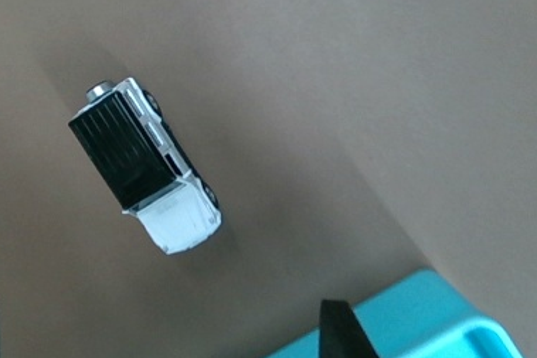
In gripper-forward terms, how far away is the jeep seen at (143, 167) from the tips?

About 0.201 m.

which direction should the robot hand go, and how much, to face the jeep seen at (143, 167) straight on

Move 0.025 m to the left and 0.001 m up to align with the jeep seen at (143, 167).

